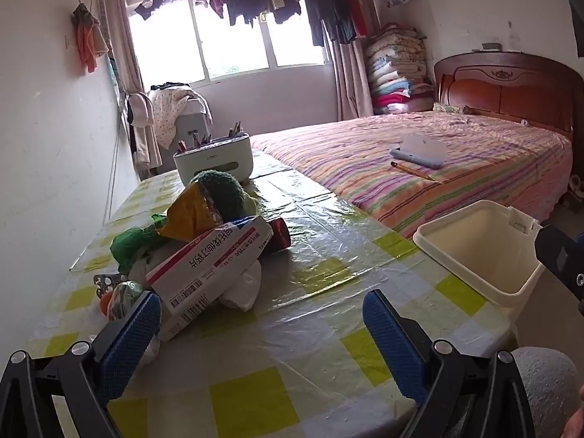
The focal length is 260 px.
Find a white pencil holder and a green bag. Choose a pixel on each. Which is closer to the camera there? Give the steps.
White pencil holder: at (214, 157), depth ~ 60.4 cm
Green bag: at (130, 243), depth ~ 29.3 cm
Depths: 29.3 < 60.4
Answer: green bag
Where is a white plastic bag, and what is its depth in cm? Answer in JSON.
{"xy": [242, 288], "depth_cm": 24.9}
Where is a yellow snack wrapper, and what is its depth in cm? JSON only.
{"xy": [189, 213], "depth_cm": 27.9}
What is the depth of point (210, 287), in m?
0.23
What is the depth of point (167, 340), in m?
0.22
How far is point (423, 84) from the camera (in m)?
2.00
